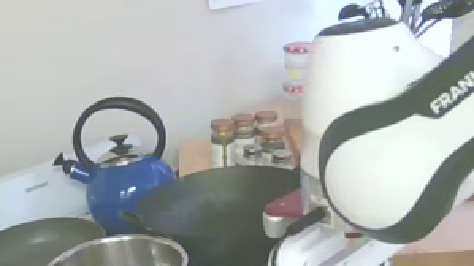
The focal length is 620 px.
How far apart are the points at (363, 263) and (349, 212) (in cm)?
20.3
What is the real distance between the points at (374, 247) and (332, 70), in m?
0.207
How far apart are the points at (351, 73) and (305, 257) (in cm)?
16.3
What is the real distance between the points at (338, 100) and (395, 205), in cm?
13.4
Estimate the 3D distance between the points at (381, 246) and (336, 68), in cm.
21.5
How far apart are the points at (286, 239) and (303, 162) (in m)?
0.079
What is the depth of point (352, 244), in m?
0.601
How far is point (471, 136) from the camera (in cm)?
37.3
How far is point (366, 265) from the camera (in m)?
0.626
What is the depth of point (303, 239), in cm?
55.8
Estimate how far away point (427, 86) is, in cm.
38.5
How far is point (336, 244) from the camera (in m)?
0.578
